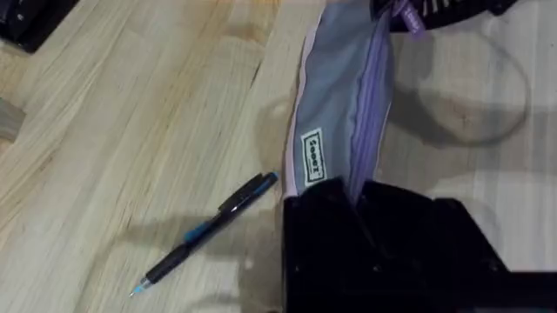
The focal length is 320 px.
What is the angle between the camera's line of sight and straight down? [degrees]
18
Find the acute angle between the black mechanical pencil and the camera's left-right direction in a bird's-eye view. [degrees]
42
